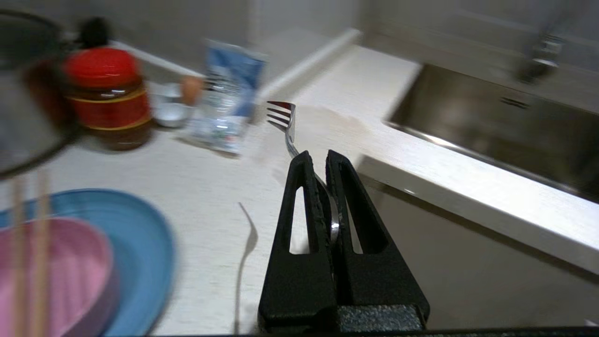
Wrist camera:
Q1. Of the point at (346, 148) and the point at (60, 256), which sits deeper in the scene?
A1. the point at (346, 148)

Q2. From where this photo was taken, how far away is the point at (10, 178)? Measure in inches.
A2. roughly 13.2 inches

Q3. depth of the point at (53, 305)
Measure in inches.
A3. roughly 9.3 inches

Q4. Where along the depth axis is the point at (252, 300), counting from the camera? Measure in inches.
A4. roughly 10.9 inches

